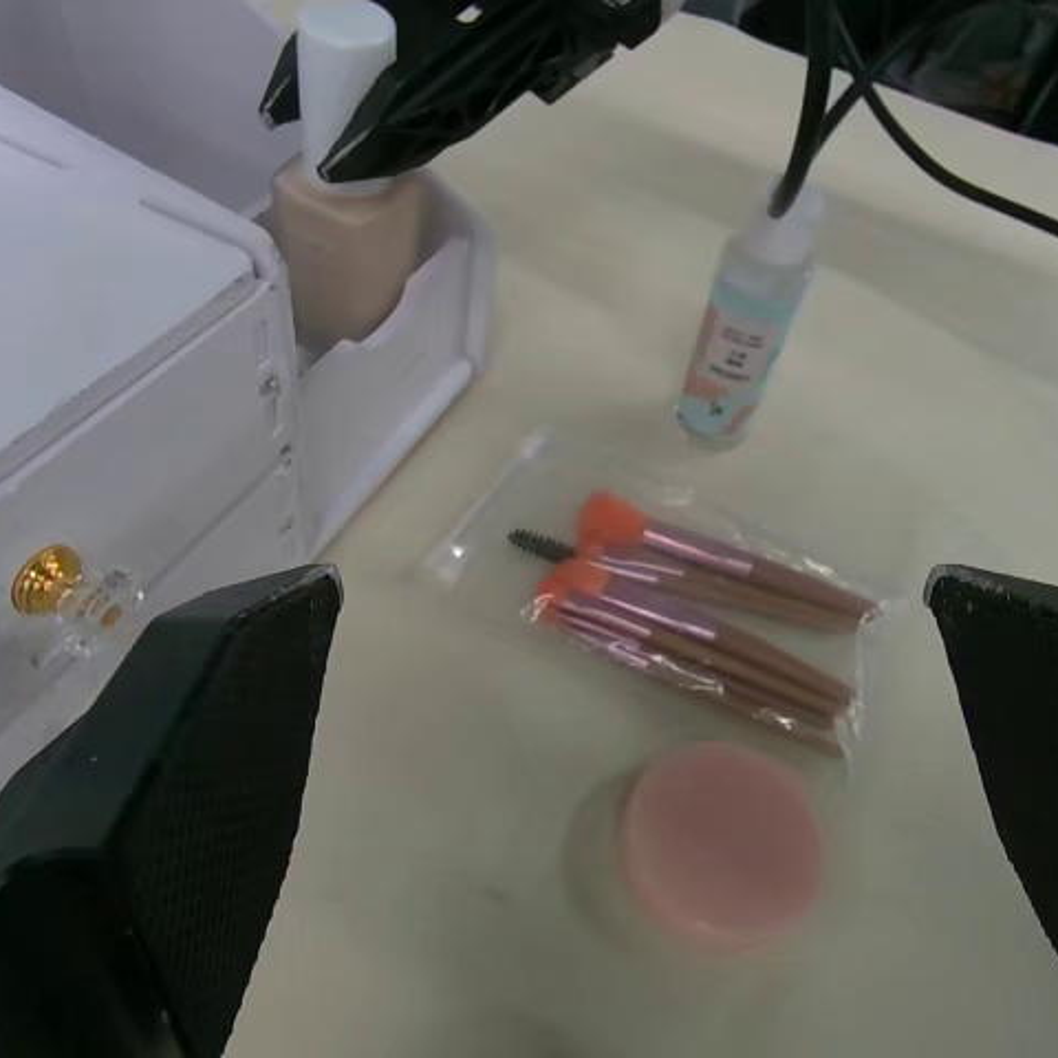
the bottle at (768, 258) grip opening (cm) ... 3.0
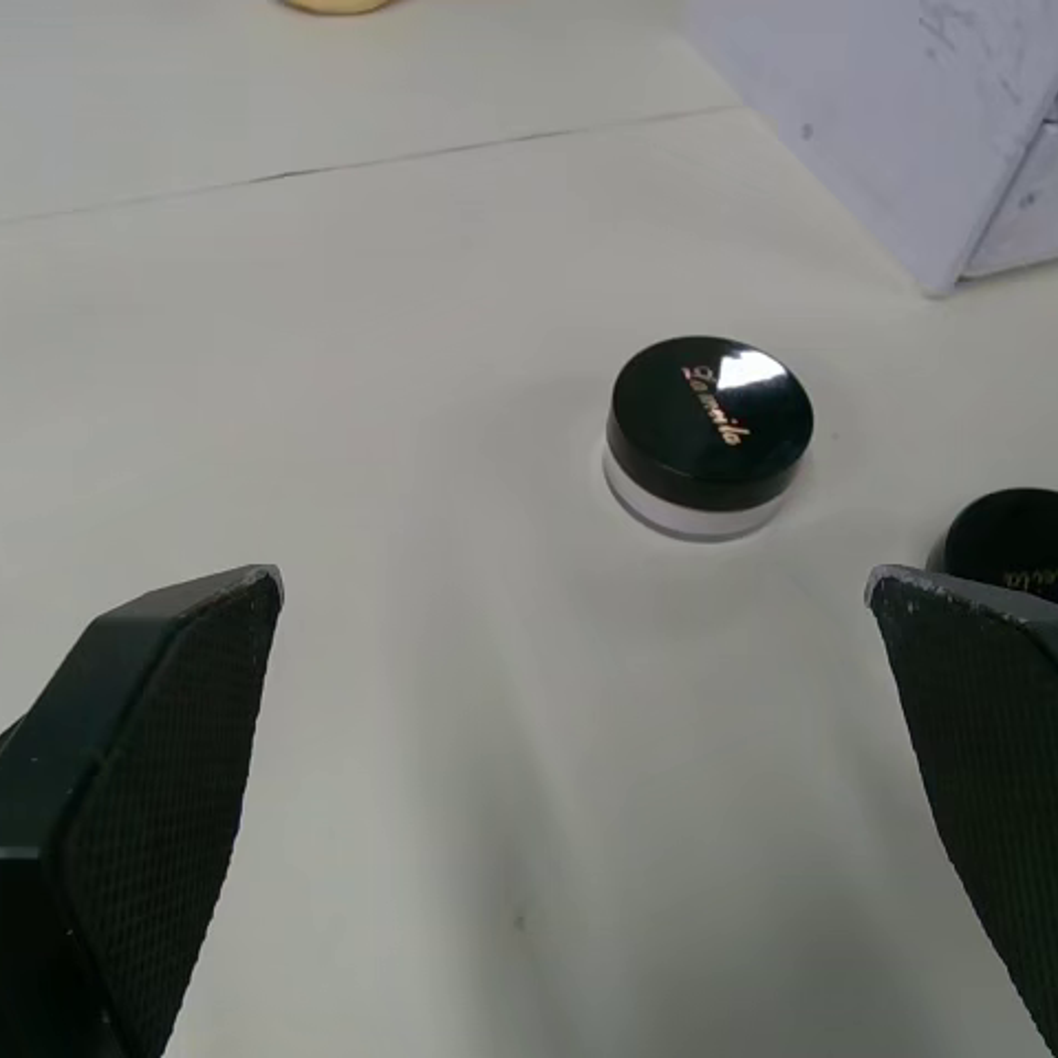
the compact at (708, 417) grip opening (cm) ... 4.8
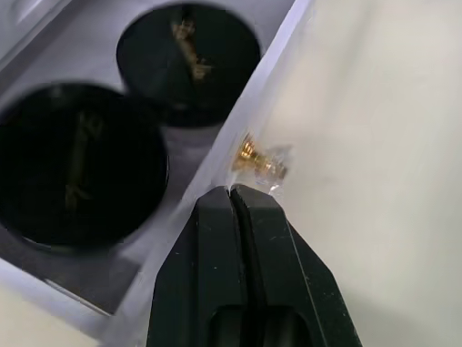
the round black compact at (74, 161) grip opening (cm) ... 4.9
